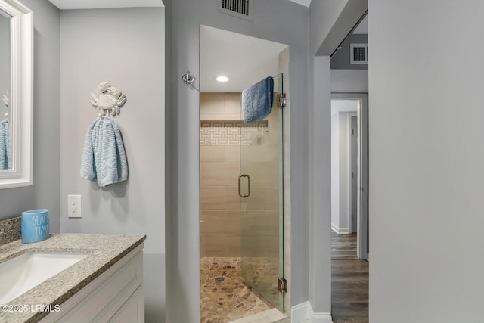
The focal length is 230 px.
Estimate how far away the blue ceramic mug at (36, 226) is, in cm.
106.2
